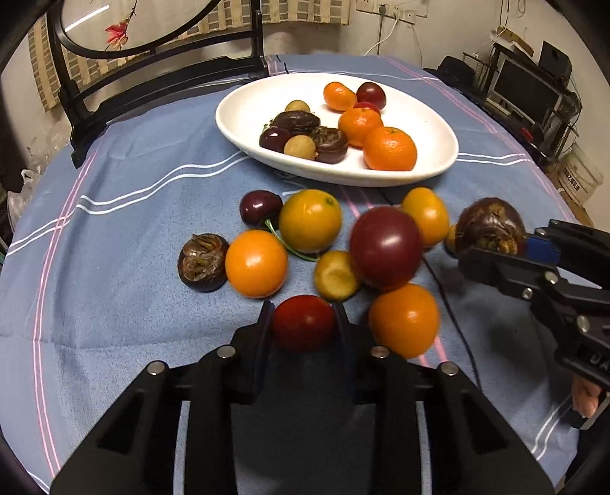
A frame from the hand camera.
Camera-wise, the surface at (324, 281) or the surface at (464, 150), which is closer? Tell me briefly.
Answer:
The surface at (324, 281), it seems.
Quick check: how far is the surface at (464, 150) from the surface at (289, 300)? Tell me briefly.
Answer:
Roughly 298 mm.
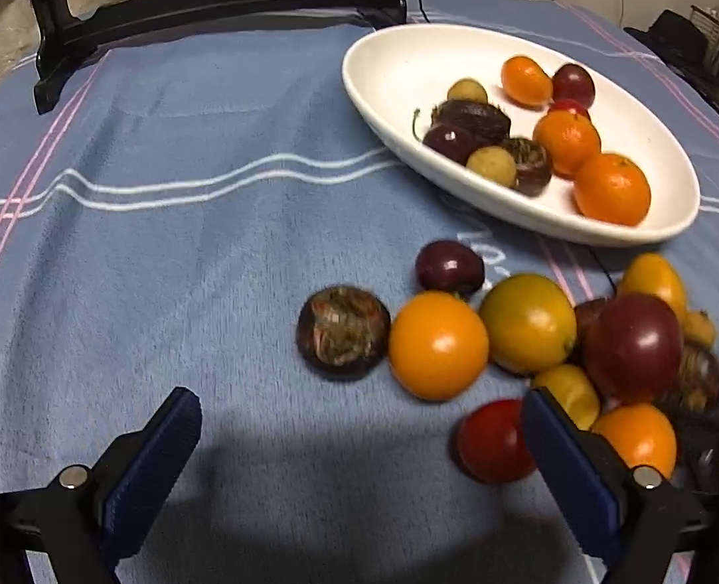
Camera-wise, the surface at (297, 500) or the surface at (79, 341), which is closer? Tell me briefly.
Answer:
The surface at (297, 500), it seems.
Quick check: how far is the surface at (297, 500) from the surface at (567, 406)? Tell me briefly.
Answer:
Roughly 97 mm.
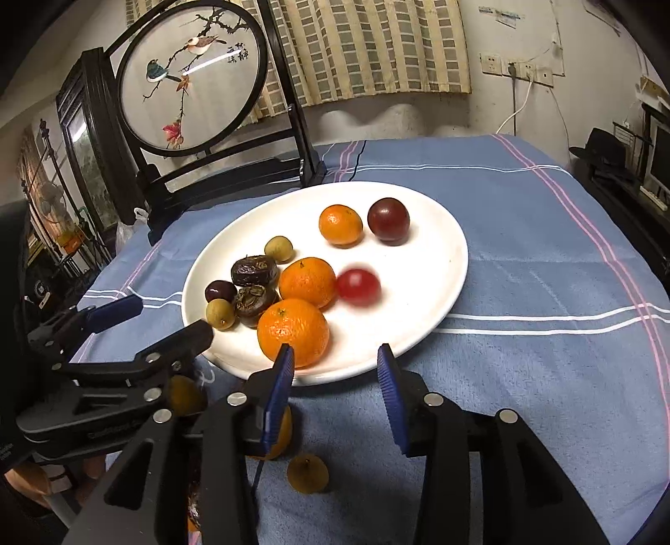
Camera-wise, the surface at (258, 250) or the surface at (265, 447), which is closer? Tell me briefly.
Answer:
The surface at (265, 447), it seems.
Quick check: how far is the surface at (258, 250) from the surface at (351, 397)? Tell me briefly.
Answer:
Roughly 195 mm.
